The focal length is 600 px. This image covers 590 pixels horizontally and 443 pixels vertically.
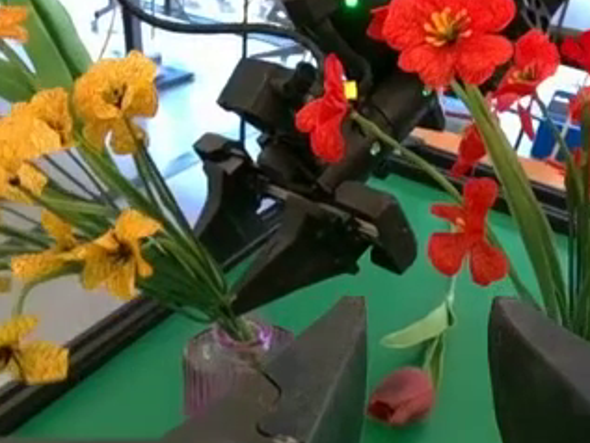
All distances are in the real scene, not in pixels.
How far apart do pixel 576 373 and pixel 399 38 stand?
0.117 meters

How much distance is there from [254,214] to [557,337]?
328 mm

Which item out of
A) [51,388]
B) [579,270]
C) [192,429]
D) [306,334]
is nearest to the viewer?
[192,429]

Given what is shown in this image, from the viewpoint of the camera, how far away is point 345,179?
0.355 m

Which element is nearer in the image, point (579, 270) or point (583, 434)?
point (583, 434)

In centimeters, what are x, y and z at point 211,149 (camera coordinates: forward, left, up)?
(41.9, 5.5, 4.8)

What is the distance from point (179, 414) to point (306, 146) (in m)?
0.194

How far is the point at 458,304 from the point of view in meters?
0.523

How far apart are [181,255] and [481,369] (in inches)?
10.77

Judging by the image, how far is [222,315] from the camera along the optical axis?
339 millimetres

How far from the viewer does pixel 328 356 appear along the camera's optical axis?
7.9 centimetres

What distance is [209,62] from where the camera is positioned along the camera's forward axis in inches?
146.67

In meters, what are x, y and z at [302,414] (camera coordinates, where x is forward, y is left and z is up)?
(0.065, -0.001, -0.021)

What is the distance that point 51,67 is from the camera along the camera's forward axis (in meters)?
0.248

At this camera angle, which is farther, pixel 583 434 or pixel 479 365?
pixel 479 365

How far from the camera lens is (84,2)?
381.7 centimetres

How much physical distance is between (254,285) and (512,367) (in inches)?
9.86

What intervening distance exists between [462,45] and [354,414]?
0.112 meters

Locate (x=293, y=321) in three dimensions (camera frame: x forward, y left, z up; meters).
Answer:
(0.492, 0.000, -0.080)

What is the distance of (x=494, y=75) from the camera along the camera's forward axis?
0.654 ft

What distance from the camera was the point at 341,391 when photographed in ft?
0.242

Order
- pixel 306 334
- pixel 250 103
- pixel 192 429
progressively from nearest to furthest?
pixel 192 429, pixel 306 334, pixel 250 103

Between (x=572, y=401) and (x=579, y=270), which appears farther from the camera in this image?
(x=579, y=270)
